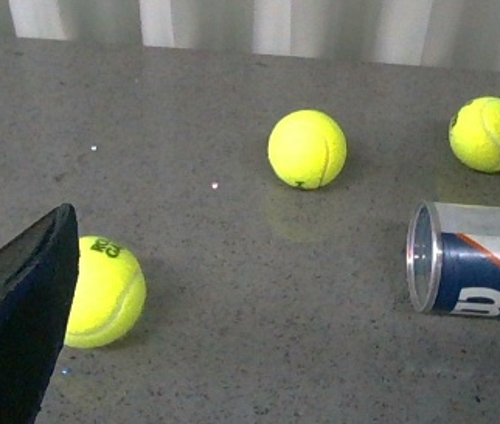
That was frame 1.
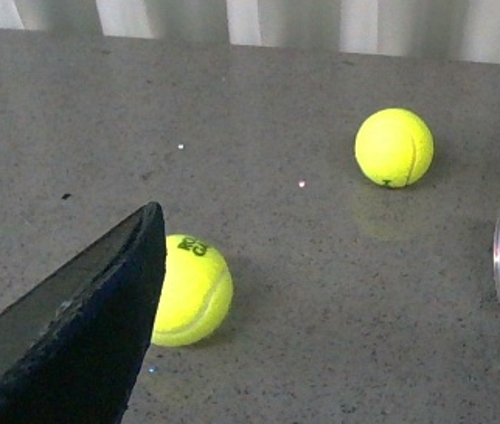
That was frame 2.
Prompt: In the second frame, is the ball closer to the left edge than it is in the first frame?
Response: No

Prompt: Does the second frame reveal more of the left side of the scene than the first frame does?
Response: Yes

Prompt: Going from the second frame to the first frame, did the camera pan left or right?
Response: Right

